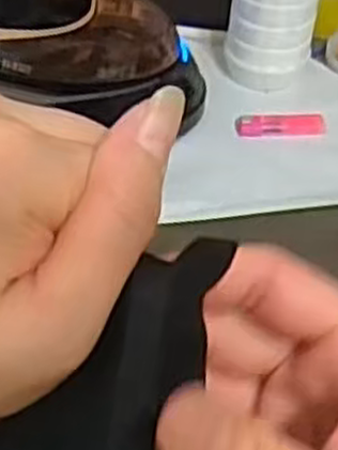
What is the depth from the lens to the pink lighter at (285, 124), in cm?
76.0
